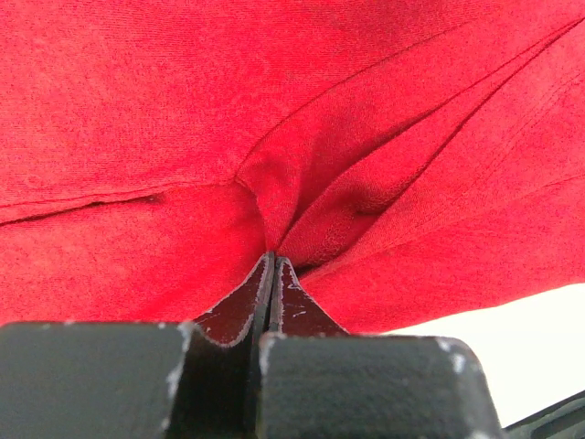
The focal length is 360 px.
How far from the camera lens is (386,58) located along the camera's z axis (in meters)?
0.14

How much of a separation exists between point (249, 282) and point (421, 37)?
0.393 ft

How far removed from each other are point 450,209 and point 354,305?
0.07 meters

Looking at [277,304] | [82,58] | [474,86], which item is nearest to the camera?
[277,304]

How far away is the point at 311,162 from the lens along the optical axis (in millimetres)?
147

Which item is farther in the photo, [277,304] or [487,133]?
[487,133]

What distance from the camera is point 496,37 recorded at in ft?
0.49

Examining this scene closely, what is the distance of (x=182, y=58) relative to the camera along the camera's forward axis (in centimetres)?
13.3

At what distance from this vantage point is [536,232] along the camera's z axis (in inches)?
7.93

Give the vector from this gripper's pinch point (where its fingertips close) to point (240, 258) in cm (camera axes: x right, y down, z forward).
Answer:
(-1.7, -0.1, 1.3)

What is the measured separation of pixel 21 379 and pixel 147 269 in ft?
0.44

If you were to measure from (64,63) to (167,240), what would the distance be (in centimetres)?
7.5

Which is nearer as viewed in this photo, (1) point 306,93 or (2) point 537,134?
(1) point 306,93

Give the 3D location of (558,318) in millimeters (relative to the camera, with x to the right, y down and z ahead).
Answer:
(188, 68, 249)

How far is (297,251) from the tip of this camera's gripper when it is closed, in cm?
1.0

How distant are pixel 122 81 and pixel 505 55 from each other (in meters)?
0.16

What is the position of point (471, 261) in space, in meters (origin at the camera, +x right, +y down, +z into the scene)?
(0.101, 0.022, 0.200)

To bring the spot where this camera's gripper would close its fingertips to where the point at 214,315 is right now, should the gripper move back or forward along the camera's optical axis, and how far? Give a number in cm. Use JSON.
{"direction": "back", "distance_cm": 6.5}

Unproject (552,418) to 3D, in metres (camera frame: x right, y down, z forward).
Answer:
(0.219, 0.165, 0.297)

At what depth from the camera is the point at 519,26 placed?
0.15 m

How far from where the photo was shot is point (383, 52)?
144mm

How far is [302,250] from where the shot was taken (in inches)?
5.93

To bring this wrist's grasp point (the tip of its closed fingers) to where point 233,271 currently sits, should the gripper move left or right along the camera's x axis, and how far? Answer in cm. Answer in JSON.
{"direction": "left", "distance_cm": 2.0}

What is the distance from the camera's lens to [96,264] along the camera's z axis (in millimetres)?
153

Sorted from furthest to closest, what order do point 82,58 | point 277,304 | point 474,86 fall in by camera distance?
point 474,86
point 82,58
point 277,304

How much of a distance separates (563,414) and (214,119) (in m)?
0.36

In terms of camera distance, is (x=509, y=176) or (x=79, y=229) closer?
(x=79, y=229)
